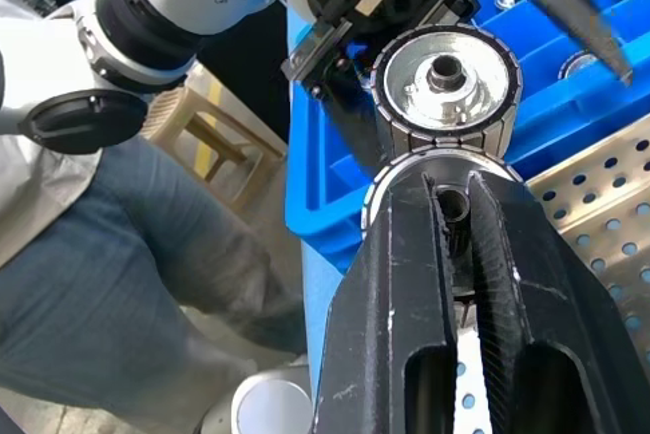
Would a 2 inches slot accommodate the metal roller at (446, 81) widthwise?
Answer: yes
the depth at the metal roller at (446, 81)? [inches]
Answer: 4.4 inches
